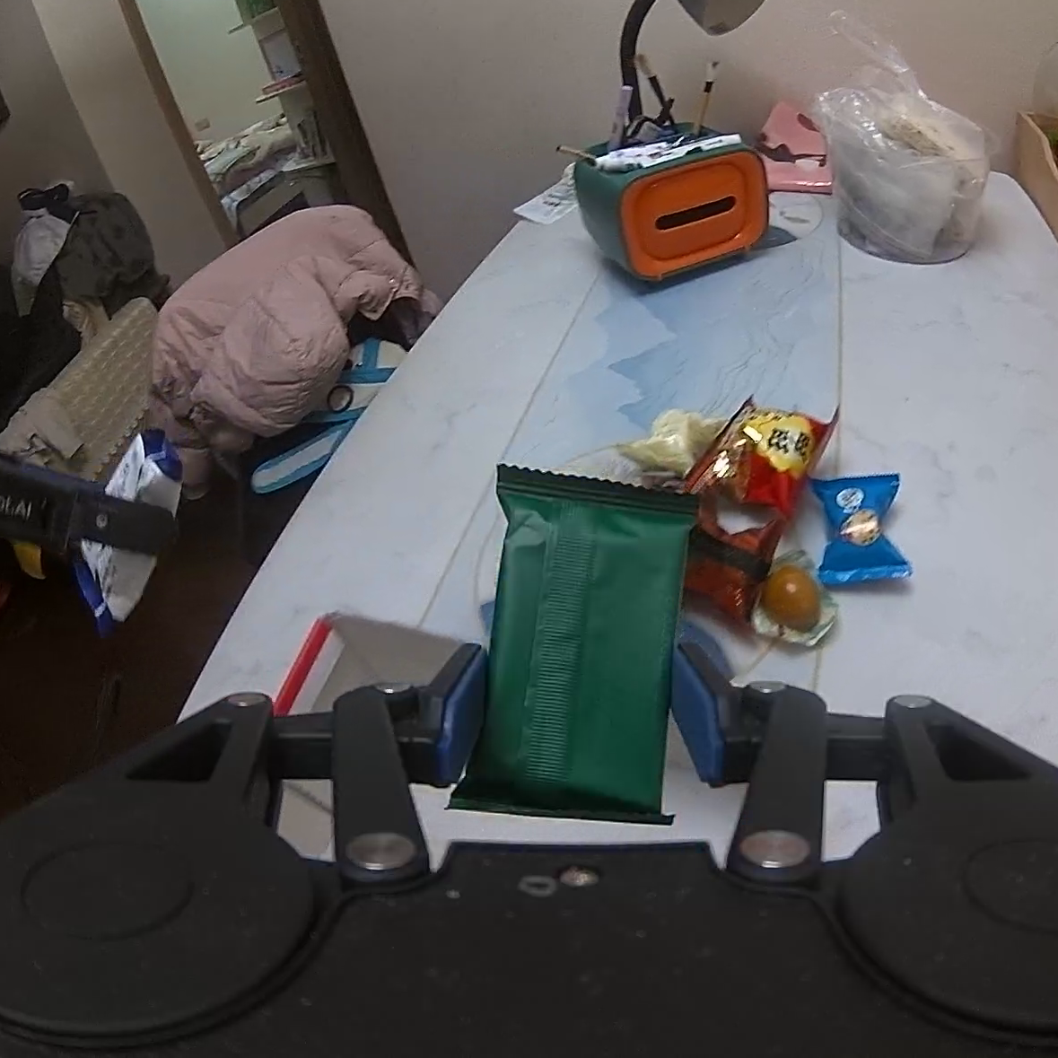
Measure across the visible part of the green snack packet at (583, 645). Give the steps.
Real span ≈ 7.6 cm
Endpoints: (560, 815), (606, 481)
Span in the image = sqrt((606 - 560)^2 + (815 - 481)^2) = 337 px
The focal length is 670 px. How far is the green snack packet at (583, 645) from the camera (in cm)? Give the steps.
Depth = focal length * real span / span in the image = 670 * 7.6 / 337 = 15.1 cm
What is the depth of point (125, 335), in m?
1.581
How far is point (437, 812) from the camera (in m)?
0.372
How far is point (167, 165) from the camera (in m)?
1.678
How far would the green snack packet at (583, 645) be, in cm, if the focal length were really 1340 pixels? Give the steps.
Depth = focal length * real span / span in the image = 1340 * 7.6 / 337 = 30.2 cm
